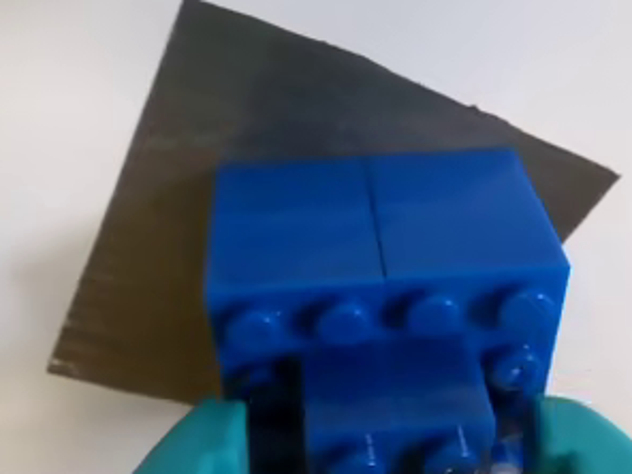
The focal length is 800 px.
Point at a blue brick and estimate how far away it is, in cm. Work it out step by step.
Pixel: (400, 425)
Endpoints: (306, 450), (494, 426)
Size in the image = sqrt((494 - 306)^2 + (450 - 426)^2) = 190 px
Actual size ≈ 1.4 cm
Depth = focal length * actual size / size in the image = 800 * 1.4 / 190 = 5.9 cm
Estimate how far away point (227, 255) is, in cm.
6.5
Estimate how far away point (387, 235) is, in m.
0.066
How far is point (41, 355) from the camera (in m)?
0.095
